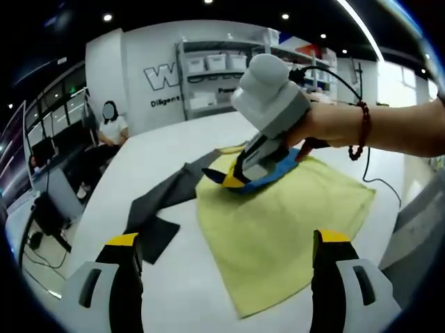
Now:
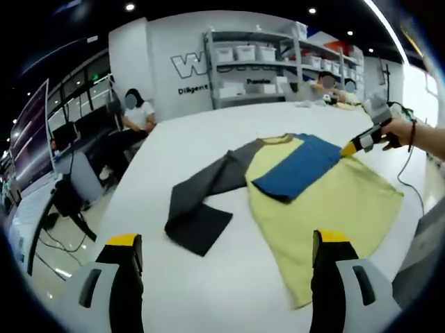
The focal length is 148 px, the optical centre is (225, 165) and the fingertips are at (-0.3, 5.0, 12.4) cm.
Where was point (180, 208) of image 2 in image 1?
[135, 221]
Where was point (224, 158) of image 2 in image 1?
[180, 171]
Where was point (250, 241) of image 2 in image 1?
[194, 250]
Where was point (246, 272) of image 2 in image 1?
[189, 279]
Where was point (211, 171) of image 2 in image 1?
[166, 184]
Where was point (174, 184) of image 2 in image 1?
[134, 198]
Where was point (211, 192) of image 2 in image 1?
[164, 205]
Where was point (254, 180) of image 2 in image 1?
[204, 191]
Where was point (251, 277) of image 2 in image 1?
[194, 284]
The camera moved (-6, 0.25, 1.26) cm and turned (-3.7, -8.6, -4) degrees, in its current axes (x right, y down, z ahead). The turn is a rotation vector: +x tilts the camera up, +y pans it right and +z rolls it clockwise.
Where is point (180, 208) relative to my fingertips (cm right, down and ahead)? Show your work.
Match in image 1: (135, 221)
Lens distortion: too large to triangulate
Depth by eye ≈ 24.6 cm
Right of the camera ≈ -7.9 cm
Down from the camera ≈ 7.6 cm
From the fingertips = (right, down, depth) - fingertips = (-7.9, 7.6, 24.6) - (-0.3, 5.0, 12.4) = (-7.6, 2.6, 12.2) cm
Between the fingers? no
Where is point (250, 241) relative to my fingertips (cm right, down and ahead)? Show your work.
Match in image 1: (194, 250)
Lens distortion: too large to triangulate
Depth by eye ≈ 19.1 cm
Right of the camera ≈ 3.6 cm
Down from the camera ≈ 10.8 cm
From the fingertips = (right, down, depth) - fingertips = (3.6, 10.8, 19.1) - (-0.3, 5.0, 12.4) = (3.9, 5.8, 6.7) cm
Between the fingers? no
